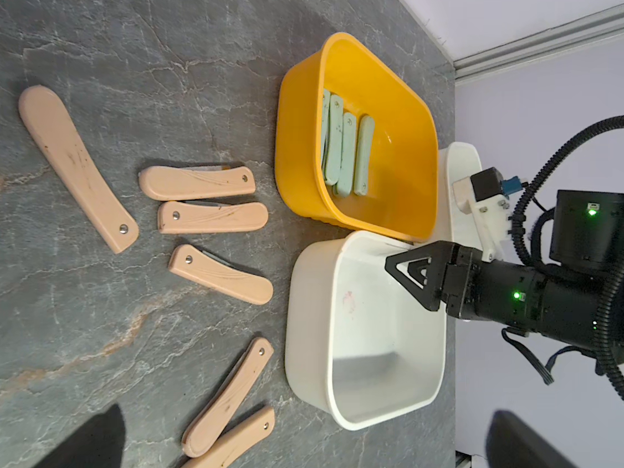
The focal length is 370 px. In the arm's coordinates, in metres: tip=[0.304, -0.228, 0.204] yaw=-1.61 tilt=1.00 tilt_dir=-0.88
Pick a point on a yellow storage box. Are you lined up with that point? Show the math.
Yellow storage box: pixel (292, 86)
Where the gripper would land if lowered vertically: (50, 345)
Error right in the picture ≈ 0.168 m
Error up in the picture ≈ 0.197 m
Picture right, in the arm's axes = (cos(yaw), sin(yaw)) = (cos(-1.61), sin(-1.61)) = (-0.039, -0.999)
Picture up, in the arm's axes = (-sin(yaw), cos(yaw)) = (0.999, -0.039)
Move = error right * picture right + error up * picture up = 0.168 * (-0.039, -0.999) + 0.197 * (0.999, -0.039) = (0.190, -0.176) m
New position = tip + move = (0.304, -0.228) + (0.190, -0.176) = (0.494, -0.404) m
Length of the move = sqrt(0.190^2 + (-0.176)^2) = 0.259 m
Lined up (within 0.02 m)? 0.259 >= 0.02, so no
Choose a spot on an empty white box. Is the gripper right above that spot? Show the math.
Empty white box: pixel (309, 327)
Where the gripper would land if lowered vertically: (50, 345)
Error right in the picture ≈ 0.187 m
Error up in the picture ≈ -0.006 m, ignoring height (the point only appears above the landing spot because of the viewpoint)
Picture right, in the arm's axes = (cos(yaw), sin(yaw)) = (cos(-1.61), sin(-1.61)) = (-0.039, -0.999)
Picture up, in the arm's axes = (-sin(yaw), cos(yaw)) = (0.999, -0.039)
Move = error right * picture right + error up * picture up = 0.187 * (-0.039, -0.999) + (-0.006) * (0.999, -0.039) = (-0.013, -0.187) m
New position = tip + move = (0.304, -0.228) + (-0.013, -0.187) = (0.291, -0.415) m
Length of the move = sqrt((-0.013)^2 + (-0.187)^2) = 0.187 m
Lined up (within 0.02 m)? 0.187 >= 0.02, so no
